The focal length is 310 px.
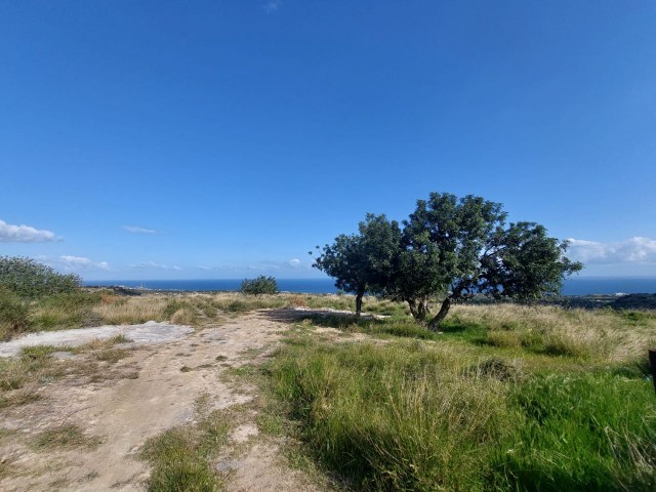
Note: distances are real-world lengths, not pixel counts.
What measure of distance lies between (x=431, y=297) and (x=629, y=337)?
771 centimetres

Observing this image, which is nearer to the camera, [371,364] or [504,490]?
[504,490]

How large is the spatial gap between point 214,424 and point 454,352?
6.31 metres

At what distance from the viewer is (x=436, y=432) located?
3.56 metres

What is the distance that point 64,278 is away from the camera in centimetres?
1980

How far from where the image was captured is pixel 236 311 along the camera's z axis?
2264 centimetres

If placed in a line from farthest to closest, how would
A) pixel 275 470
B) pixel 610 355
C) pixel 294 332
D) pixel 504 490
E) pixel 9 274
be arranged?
pixel 9 274, pixel 294 332, pixel 610 355, pixel 275 470, pixel 504 490

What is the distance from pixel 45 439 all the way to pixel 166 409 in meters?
1.57

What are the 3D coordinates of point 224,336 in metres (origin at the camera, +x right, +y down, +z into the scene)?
(-4.15, 3.66, 12.32)

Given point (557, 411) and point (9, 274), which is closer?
point (557, 411)

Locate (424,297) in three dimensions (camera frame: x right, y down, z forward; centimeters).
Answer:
(473, 253, 1491)

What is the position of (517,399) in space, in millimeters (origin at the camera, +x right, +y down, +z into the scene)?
(2949, 2389, 4766)

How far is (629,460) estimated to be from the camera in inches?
117

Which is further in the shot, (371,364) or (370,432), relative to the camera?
(371,364)

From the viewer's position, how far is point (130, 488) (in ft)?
10.9

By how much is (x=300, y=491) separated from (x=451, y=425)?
6.12ft

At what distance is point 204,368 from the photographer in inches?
310

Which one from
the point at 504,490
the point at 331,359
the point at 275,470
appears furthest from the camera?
the point at 331,359

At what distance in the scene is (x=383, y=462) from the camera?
352 centimetres

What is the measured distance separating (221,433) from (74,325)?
1307 centimetres

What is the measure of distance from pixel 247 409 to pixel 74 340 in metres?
8.80

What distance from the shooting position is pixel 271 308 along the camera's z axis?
84.0 feet

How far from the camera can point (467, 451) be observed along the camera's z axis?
335 centimetres
